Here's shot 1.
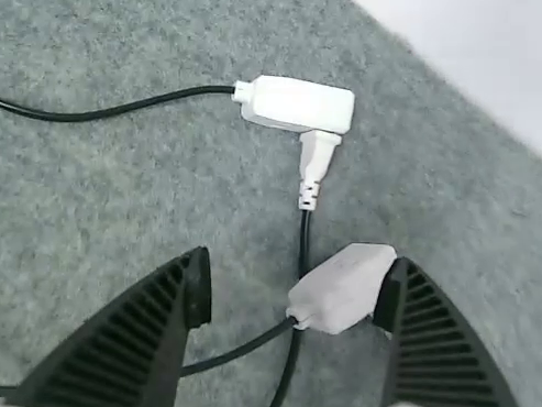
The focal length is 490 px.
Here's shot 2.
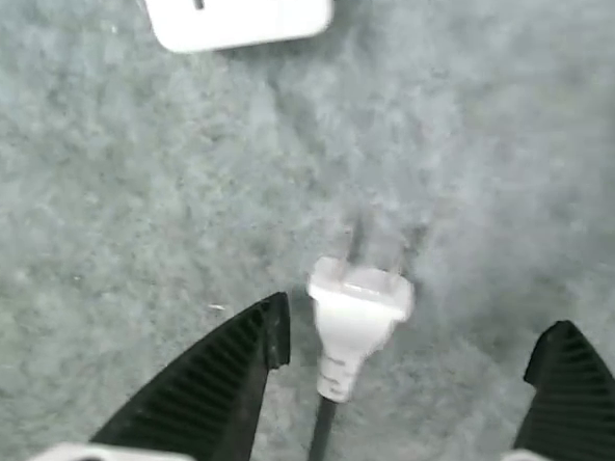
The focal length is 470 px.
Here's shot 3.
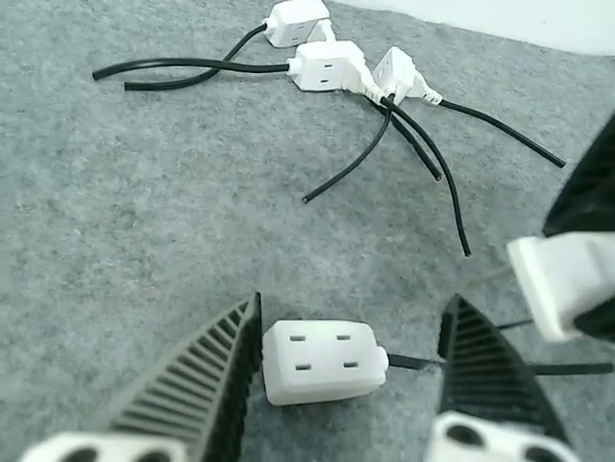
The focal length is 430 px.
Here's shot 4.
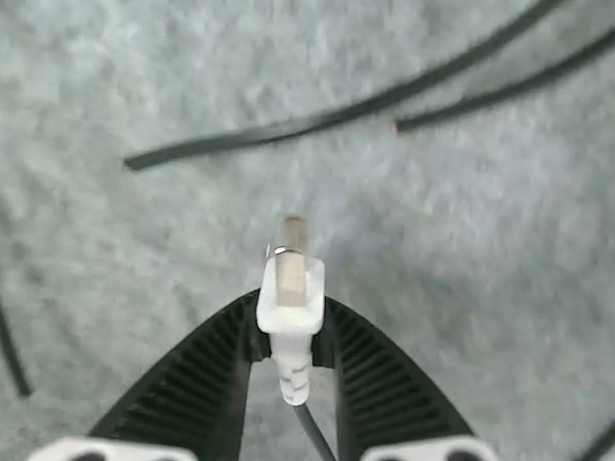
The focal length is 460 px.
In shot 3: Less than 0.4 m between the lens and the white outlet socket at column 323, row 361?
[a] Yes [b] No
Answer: a
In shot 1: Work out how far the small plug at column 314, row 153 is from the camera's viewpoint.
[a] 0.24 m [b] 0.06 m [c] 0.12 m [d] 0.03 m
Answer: a
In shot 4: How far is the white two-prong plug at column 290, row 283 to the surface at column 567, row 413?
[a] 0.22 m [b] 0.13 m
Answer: b
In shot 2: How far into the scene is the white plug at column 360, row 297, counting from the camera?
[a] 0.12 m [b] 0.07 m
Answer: a
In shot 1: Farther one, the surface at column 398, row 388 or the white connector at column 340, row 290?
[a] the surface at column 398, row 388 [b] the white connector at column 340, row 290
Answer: b
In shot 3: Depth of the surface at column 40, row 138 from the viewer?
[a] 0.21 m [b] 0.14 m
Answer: a
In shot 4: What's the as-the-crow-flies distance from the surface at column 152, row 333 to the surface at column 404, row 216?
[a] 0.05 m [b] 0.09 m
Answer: b
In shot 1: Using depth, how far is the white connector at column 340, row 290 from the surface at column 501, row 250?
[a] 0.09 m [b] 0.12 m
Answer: b
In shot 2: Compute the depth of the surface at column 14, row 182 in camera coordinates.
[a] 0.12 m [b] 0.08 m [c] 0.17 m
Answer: a
